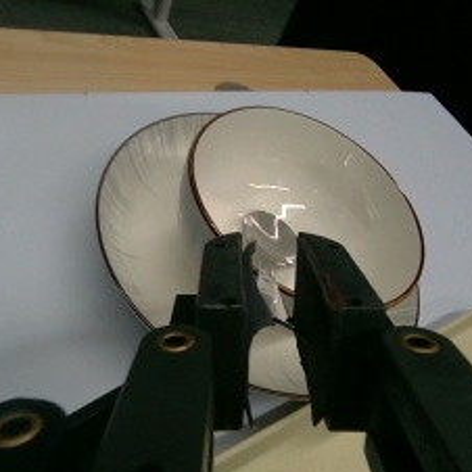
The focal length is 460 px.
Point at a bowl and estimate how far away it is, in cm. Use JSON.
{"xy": [276, 163], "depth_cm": 23.4}
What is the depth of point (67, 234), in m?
0.230
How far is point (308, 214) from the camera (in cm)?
24.2
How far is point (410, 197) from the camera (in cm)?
36.5
